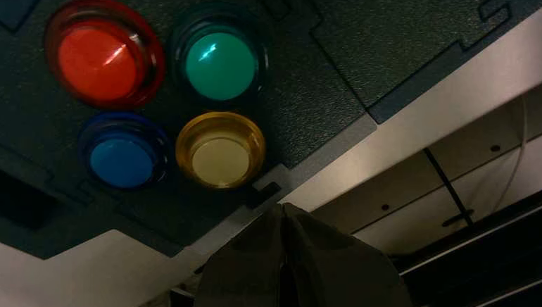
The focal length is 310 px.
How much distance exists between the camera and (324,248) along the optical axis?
0.090 metres

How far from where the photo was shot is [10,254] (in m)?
0.247

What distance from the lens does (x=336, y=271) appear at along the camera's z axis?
0.079m

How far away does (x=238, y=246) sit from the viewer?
0.092 m

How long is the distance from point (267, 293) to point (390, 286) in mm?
29

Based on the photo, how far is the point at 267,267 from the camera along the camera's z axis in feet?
0.262

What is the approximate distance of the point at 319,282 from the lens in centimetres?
7.9

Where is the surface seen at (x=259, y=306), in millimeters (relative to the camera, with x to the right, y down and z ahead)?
(-3, 35, 68)

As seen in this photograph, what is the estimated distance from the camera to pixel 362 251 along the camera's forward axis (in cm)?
8.7

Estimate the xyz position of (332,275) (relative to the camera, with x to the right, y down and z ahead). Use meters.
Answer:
(0.016, 0.031, 0.078)

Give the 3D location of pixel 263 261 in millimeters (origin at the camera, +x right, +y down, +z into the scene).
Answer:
(-2, 30, 82)

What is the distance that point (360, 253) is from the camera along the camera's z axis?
8.6 cm

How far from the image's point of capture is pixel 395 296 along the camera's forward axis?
7.0 centimetres
